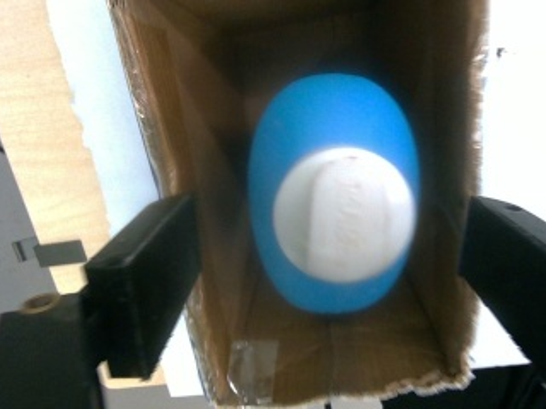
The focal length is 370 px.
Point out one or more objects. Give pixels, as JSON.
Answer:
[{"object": "white cap", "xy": [345, 215]}, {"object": "blue bottle", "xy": [333, 191]}]

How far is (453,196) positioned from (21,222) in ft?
4.06

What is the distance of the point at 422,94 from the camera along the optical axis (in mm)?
139

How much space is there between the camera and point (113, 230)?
12.16 inches

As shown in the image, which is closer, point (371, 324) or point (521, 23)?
point (371, 324)

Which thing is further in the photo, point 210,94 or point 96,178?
point 96,178

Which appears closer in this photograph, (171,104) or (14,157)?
(171,104)

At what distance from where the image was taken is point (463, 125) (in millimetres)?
106

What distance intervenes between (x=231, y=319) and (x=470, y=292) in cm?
9.7

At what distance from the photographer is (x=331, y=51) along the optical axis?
0.818ft

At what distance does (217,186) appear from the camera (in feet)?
0.56

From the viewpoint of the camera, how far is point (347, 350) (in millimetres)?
150

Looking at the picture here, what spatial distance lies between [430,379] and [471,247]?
0.07 meters

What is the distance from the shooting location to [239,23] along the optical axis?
0.21 metres

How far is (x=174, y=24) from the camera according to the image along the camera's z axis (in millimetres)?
138

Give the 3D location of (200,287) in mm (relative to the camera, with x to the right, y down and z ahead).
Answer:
(-26, 30, 135)

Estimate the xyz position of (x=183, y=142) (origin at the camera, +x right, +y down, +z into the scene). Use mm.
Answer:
(-32, -22, 133)

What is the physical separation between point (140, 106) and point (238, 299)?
0.10 metres
